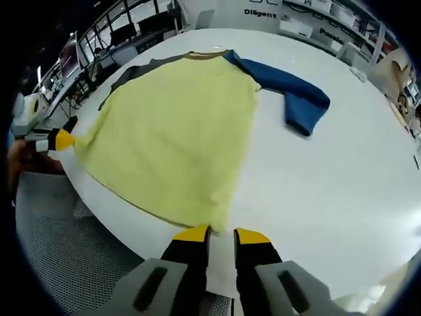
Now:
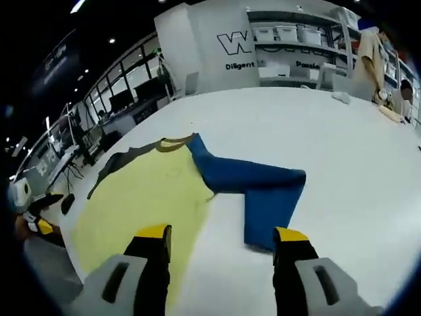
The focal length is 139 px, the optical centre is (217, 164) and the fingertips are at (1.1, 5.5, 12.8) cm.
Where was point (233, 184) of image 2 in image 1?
[277, 84]
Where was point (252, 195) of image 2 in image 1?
[291, 97]
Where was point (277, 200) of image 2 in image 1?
[309, 108]
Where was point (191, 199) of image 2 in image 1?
[239, 88]
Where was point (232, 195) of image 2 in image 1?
[274, 93]
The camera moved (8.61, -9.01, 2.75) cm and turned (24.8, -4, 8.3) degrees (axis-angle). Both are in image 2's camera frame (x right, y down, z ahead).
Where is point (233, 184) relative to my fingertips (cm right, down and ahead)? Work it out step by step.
Same point in image 1: (277, 84)
Lens distortion: too large to triangulate
Estimated depth: about 21.8 cm
Right of the camera = (x - centre x) * depth / focal length = (233 - 217) * 21.8 / 139 = 2.5 cm
Down from the camera = (y - centre y) * depth / focal length = (184 - 164) * 21.8 / 139 = 3.1 cm
From the fingertips = (right, down, depth) - fingertips = (2.5, 3.1, 21.8) - (1.1, 5.5, 12.8) = (1.4, -2.4, 9.0) cm
Between the fingers? no
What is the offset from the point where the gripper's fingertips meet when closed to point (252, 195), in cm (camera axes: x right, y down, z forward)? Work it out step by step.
Same point in image 1: (291, 97)
Lens distortion: too large to triangulate
Estimated depth: about 19.8 cm
Right of the camera: about 5.2 cm
Down from the camera: about 4.6 cm
From the fingertips = (right, down, depth) - fingertips = (5.2, 4.6, 19.8) - (1.1, 5.5, 12.8) = (4.1, -0.9, 7.0) cm
Between the fingers? no
